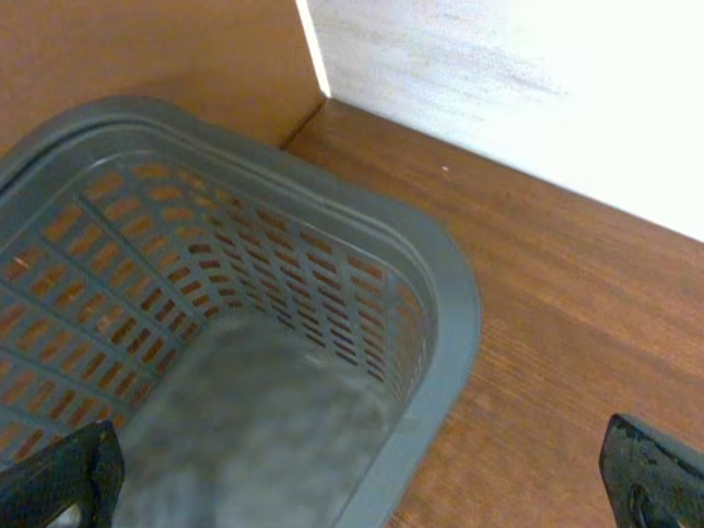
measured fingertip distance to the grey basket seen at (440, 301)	124 millimeters
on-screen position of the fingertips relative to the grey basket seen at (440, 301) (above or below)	below
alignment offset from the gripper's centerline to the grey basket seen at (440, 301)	32 millimeters right, 33 millimeters down
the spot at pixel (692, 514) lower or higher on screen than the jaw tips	lower
